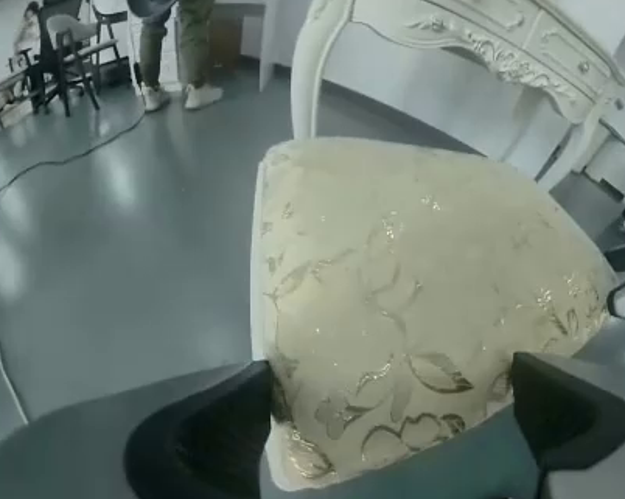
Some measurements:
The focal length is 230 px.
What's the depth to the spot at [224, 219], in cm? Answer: Around 75.0 centimetres.
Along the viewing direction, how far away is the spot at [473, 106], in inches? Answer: Around 38.7 inches.
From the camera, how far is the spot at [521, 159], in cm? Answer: Around 91.8 centimetres.
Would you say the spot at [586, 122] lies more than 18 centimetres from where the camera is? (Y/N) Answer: Y.
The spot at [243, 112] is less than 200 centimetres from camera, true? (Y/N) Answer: Y.
